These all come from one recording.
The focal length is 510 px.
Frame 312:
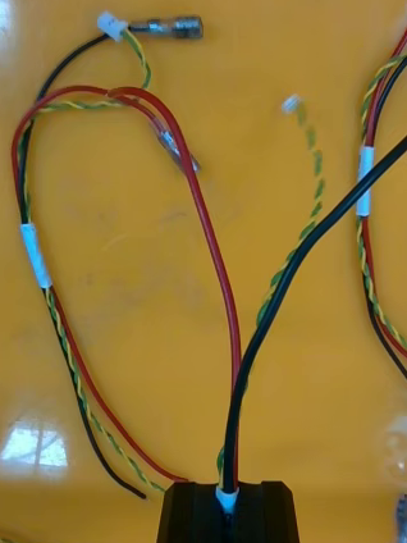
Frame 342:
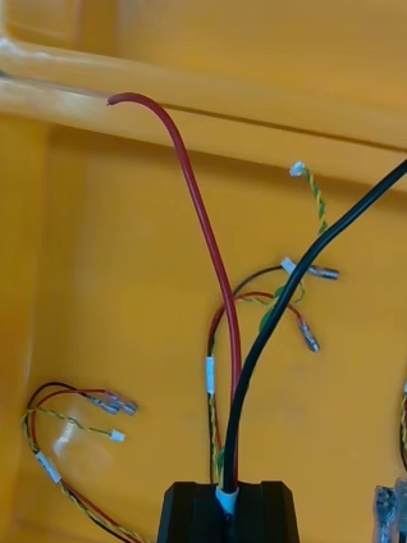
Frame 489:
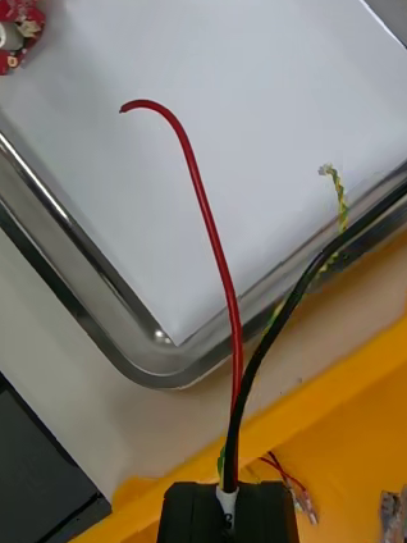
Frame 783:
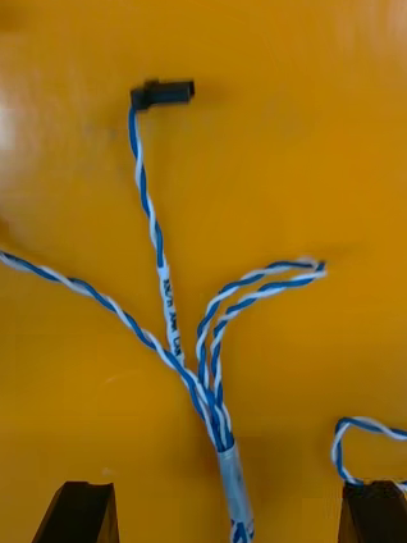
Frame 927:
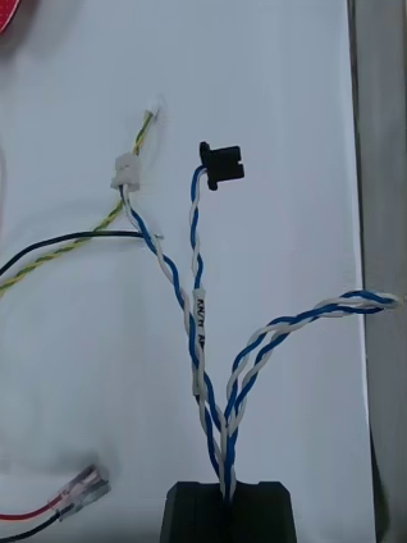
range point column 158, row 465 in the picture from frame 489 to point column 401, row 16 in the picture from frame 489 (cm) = 31
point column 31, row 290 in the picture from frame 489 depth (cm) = 35
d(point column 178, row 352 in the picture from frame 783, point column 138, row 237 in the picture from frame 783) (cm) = 3
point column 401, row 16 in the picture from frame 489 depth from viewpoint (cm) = 24
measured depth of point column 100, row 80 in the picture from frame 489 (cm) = 30
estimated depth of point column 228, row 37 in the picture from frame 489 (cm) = 28
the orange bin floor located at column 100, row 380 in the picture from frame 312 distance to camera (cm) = 20
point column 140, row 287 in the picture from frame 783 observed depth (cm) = 12
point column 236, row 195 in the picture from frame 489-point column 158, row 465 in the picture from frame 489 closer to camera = point column 236, row 195 in the picture from frame 489
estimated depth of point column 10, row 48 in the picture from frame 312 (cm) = 16
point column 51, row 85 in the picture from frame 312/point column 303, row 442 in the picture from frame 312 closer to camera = point column 51, row 85 in the picture from frame 312
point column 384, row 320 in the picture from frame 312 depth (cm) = 18
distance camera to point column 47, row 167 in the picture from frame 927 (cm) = 19
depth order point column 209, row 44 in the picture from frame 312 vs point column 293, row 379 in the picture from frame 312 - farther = point column 293, row 379 in the picture from frame 312
